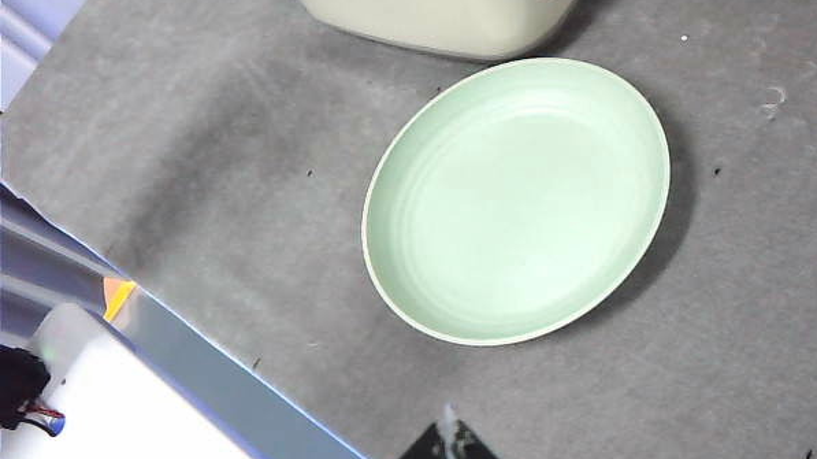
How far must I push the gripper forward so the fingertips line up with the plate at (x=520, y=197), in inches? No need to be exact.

11 in

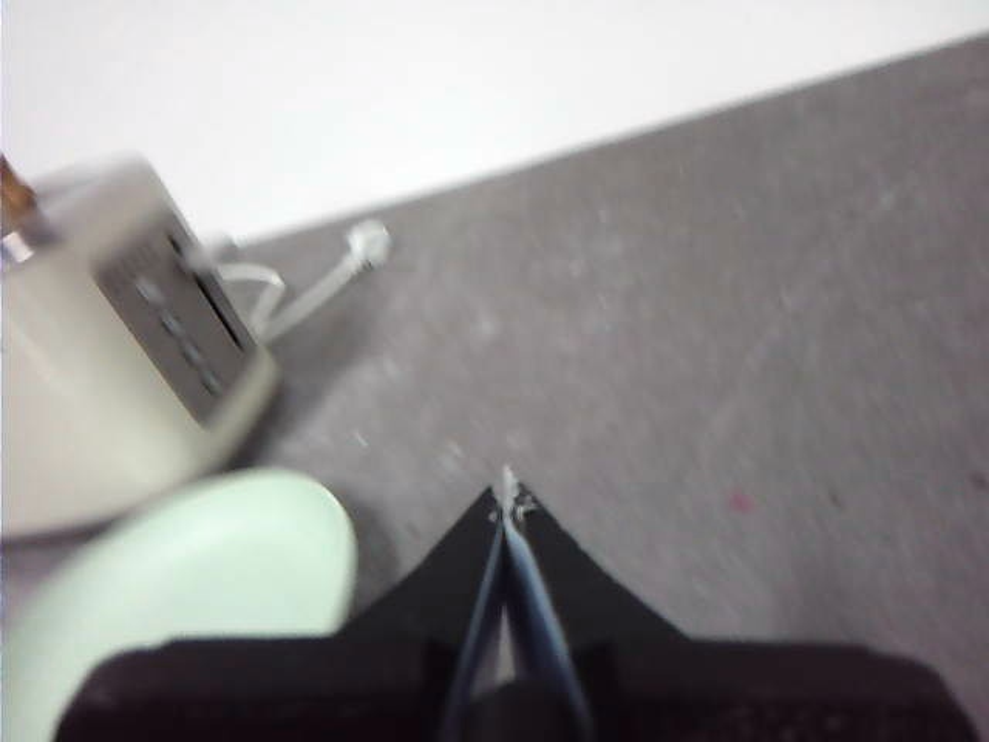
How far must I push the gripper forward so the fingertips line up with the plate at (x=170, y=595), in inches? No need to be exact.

7 in

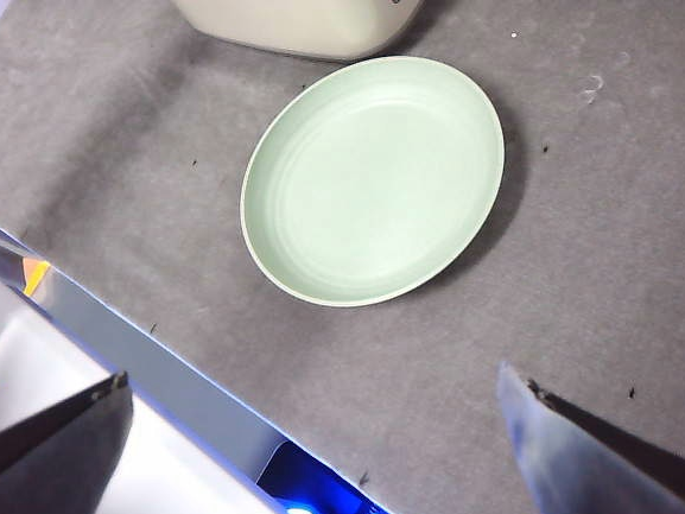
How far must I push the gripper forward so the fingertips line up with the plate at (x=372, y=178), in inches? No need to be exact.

11 in

